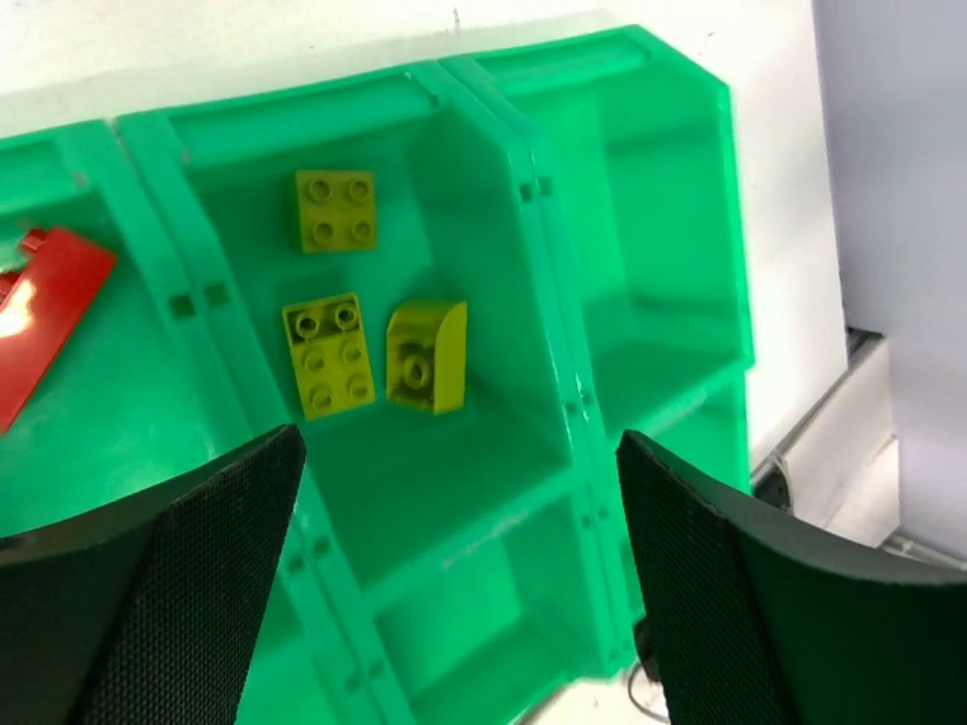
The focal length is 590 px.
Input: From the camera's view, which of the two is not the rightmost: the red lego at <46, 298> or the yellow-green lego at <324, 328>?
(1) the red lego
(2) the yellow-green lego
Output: (1) the red lego
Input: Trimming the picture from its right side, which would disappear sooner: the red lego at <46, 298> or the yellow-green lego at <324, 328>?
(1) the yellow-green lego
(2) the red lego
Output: (1) the yellow-green lego
